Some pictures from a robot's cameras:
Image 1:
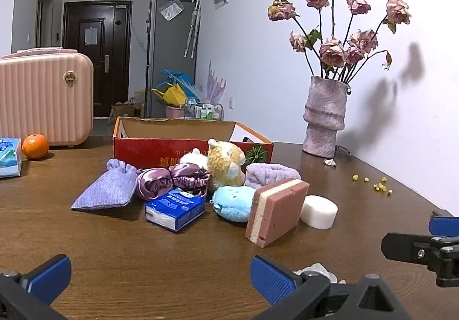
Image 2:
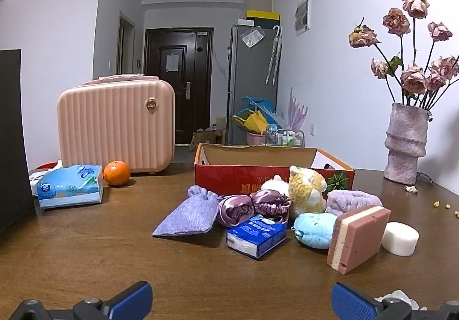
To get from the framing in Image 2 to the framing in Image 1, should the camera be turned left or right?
Right.

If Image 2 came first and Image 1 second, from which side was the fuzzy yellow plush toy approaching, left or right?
Right.

